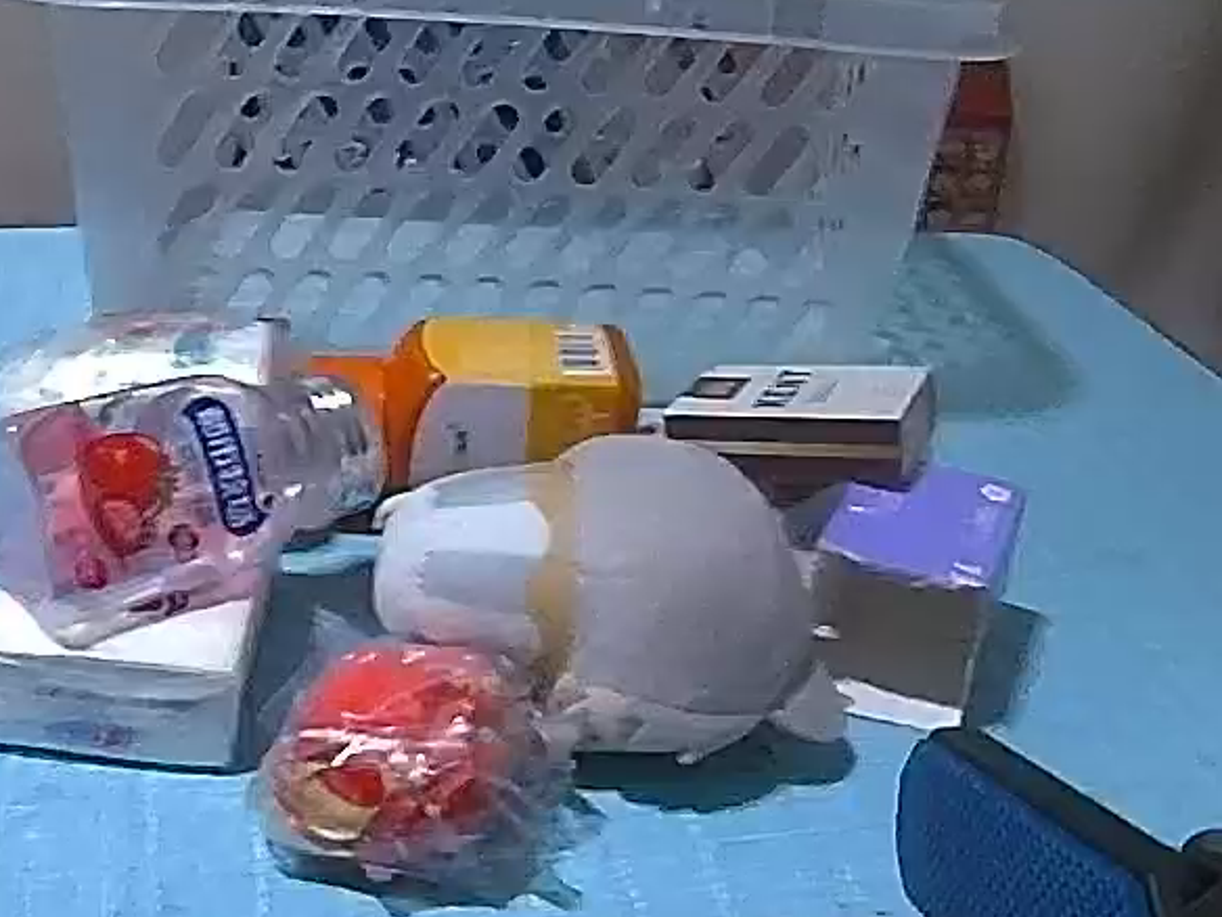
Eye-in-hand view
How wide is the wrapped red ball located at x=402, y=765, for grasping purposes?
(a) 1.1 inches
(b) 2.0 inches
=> (b) 2.0 inches
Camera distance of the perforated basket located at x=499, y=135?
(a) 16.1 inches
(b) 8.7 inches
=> (a) 16.1 inches
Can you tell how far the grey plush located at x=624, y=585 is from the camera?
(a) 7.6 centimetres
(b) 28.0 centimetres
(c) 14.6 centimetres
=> (b) 28.0 centimetres
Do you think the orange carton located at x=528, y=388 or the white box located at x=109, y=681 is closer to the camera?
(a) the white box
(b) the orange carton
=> (a) the white box
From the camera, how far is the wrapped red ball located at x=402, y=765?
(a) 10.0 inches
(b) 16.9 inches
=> (a) 10.0 inches
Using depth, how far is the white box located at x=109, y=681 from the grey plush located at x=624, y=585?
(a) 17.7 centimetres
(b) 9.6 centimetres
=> (b) 9.6 centimetres
